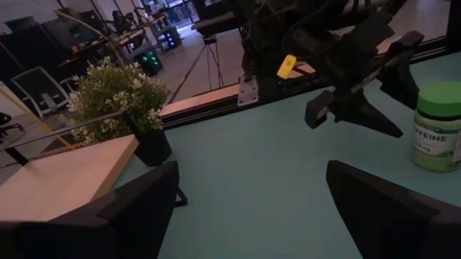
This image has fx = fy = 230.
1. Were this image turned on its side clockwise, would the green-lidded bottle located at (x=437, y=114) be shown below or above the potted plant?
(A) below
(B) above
A
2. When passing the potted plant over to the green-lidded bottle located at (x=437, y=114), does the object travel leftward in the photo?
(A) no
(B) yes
A
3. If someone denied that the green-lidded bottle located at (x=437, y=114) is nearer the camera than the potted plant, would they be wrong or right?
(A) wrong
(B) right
A
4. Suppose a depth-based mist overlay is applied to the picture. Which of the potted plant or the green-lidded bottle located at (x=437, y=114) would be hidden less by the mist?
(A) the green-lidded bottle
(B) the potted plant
A
